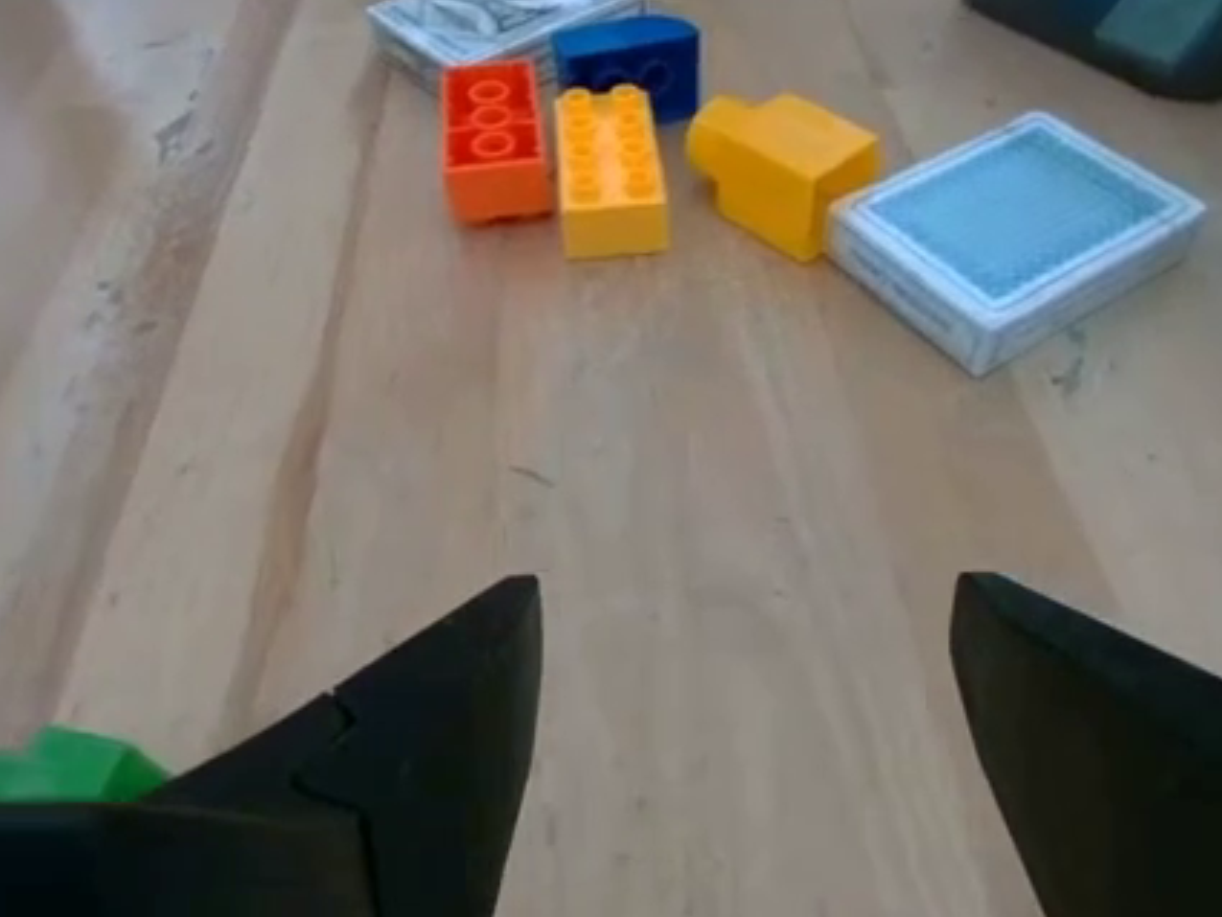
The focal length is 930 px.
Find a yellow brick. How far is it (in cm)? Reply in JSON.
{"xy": [613, 196], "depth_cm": 28.0}
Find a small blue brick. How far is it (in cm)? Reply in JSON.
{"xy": [639, 53], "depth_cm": 31.6}
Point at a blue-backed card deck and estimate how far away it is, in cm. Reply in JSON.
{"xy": [1025, 225], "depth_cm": 26.7}
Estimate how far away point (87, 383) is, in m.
0.262
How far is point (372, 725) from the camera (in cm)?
6.8
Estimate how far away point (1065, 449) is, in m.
0.238
